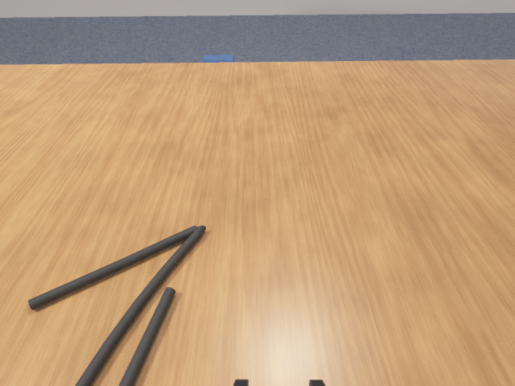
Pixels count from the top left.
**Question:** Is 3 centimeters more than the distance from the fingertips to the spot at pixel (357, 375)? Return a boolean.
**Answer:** False

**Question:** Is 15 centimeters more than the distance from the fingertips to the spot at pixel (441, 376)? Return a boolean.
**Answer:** True

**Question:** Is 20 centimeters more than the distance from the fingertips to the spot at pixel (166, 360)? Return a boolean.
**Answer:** True

